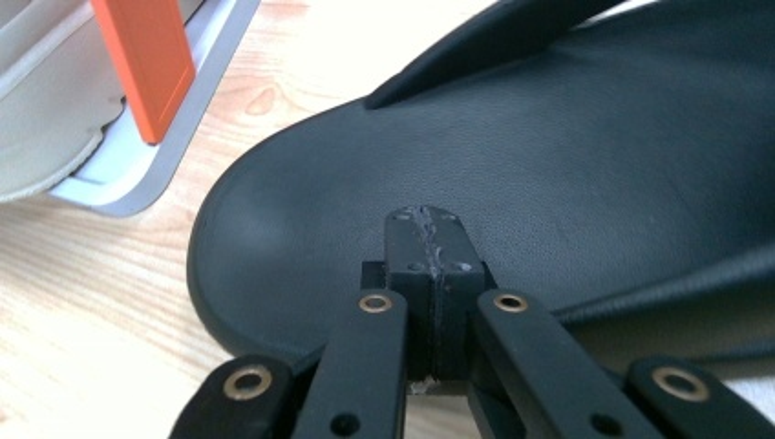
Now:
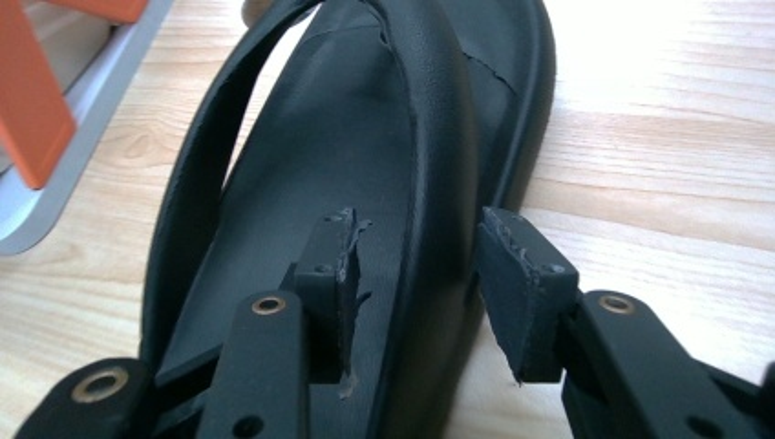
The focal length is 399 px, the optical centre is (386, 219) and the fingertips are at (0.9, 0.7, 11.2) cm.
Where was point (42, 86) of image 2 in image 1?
[165, 9]
